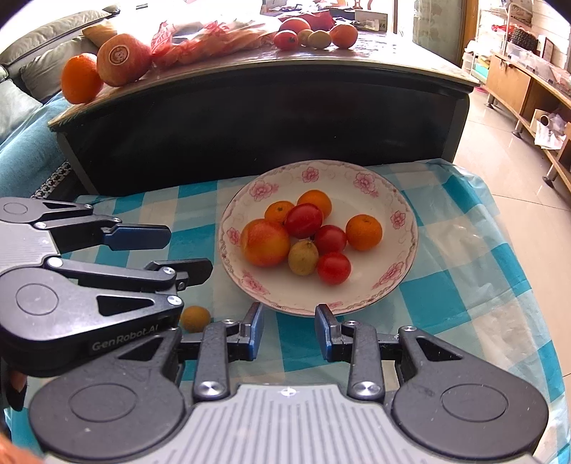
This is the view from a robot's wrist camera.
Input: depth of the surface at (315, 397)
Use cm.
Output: 5.5 cm
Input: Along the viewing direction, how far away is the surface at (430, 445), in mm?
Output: 35 mm
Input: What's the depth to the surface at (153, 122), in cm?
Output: 28.4 cm
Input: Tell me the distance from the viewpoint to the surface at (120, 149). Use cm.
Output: 32.3 cm
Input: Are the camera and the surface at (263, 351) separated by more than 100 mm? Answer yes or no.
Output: yes
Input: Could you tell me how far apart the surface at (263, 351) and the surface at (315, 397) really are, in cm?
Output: 16.0 cm
